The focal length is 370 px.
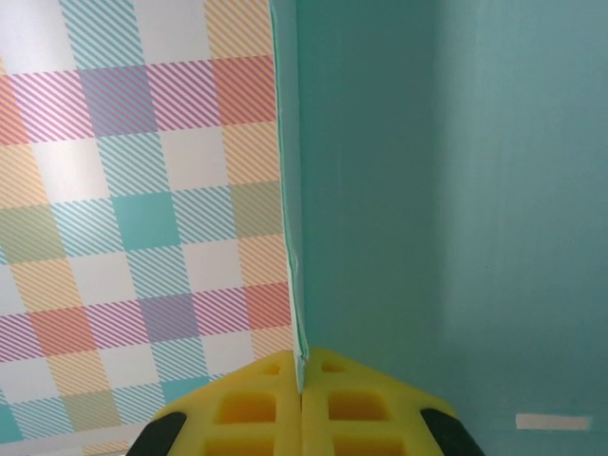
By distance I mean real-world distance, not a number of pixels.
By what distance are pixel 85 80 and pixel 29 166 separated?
0.497ft

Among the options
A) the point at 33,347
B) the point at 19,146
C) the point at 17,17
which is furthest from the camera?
the point at 33,347

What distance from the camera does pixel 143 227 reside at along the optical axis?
0.573 meters

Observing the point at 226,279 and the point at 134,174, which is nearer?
the point at 134,174

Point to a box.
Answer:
(427, 190)

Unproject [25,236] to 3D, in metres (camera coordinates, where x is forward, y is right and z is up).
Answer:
(0.562, -0.416, -0.010)

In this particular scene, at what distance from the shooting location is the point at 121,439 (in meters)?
0.722

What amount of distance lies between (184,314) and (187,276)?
73mm

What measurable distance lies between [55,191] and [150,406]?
1.399 feet

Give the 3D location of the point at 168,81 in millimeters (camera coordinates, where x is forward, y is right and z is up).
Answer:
(505, -177, 202)

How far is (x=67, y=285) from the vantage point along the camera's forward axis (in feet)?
1.955

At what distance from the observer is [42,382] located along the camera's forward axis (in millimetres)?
659

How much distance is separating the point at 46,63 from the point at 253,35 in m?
0.274

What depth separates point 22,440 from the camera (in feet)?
2.303

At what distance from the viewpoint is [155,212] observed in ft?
1.859

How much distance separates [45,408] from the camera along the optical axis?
680 millimetres

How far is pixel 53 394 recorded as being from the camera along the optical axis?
2.199ft

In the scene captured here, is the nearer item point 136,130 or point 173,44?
point 173,44
